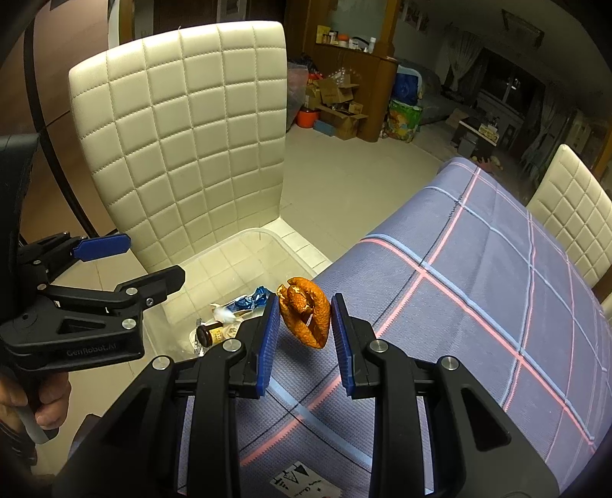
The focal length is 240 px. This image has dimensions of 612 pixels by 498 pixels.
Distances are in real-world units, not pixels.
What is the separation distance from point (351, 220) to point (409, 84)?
1832 mm

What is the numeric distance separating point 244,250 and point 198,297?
0.563 ft

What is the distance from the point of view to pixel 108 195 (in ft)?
0.895

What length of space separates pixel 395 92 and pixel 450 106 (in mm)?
2292

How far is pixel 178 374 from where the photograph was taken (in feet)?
0.211

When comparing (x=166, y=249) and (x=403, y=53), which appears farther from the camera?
(x=403, y=53)

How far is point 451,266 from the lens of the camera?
0.699ft

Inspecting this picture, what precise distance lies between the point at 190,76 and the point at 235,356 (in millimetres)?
394

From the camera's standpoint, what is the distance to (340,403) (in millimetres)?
129

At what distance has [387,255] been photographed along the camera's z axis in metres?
0.213

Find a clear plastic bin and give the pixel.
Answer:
[244, 239]

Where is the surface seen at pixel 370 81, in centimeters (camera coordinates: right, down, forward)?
(57.7, -144.3, 165.4)

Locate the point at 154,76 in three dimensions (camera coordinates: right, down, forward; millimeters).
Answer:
(-225, -251, 228)

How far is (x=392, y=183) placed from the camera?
5.468ft

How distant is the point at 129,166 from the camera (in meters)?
0.280

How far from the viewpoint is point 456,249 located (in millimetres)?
228

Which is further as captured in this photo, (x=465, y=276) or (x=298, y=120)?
(x=298, y=120)

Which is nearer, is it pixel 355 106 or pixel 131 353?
pixel 131 353

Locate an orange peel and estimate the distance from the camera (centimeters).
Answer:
(306,316), 10.9 centimeters
